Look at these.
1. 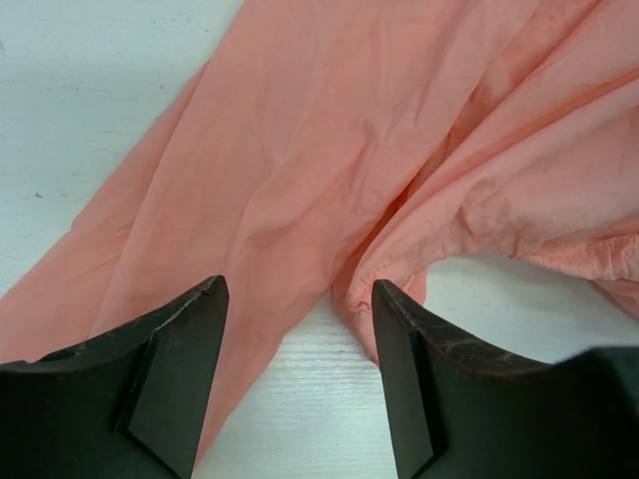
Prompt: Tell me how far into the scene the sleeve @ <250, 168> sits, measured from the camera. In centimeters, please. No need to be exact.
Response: 21

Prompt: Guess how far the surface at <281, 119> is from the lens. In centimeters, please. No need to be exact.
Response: 21

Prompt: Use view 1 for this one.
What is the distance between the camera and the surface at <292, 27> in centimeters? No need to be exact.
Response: 22

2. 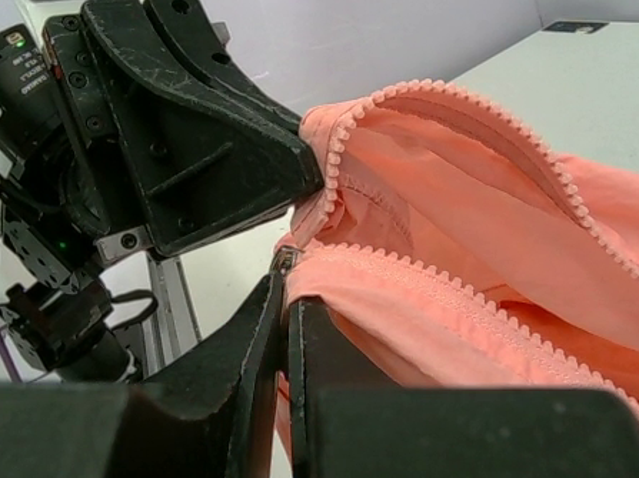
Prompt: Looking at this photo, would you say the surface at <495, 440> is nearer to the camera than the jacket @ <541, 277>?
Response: Yes.

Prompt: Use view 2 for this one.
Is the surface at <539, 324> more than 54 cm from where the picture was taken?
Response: No.

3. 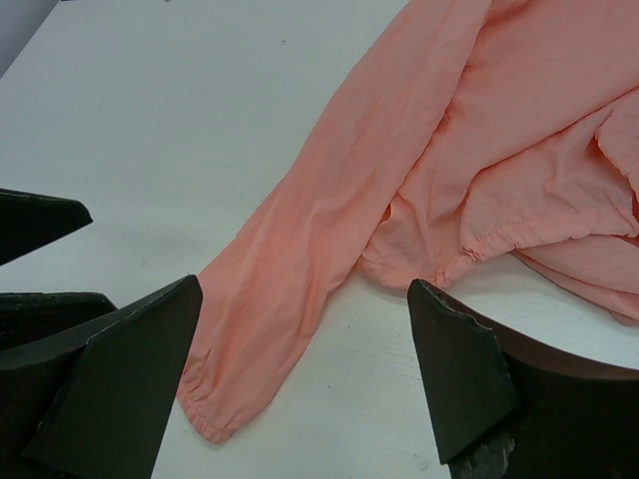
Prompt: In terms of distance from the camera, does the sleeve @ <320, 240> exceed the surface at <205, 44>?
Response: No.

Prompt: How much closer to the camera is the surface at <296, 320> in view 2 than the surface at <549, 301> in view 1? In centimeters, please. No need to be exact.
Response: 14

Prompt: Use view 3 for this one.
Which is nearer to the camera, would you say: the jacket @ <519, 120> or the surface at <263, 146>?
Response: jacket @ <519, 120>

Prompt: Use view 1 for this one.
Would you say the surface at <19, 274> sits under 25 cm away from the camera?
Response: Yes.

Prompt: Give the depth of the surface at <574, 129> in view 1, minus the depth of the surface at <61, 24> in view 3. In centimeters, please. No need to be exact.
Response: -48

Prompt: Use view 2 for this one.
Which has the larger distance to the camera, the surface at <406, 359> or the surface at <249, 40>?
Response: surface at <249, 40>

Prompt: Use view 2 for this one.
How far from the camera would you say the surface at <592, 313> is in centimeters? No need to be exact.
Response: 22

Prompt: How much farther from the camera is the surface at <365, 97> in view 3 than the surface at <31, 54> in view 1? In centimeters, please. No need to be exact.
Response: 17

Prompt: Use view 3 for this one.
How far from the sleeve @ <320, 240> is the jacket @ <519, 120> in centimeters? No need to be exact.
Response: 18

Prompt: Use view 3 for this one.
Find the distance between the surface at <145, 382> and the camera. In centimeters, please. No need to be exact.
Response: 10

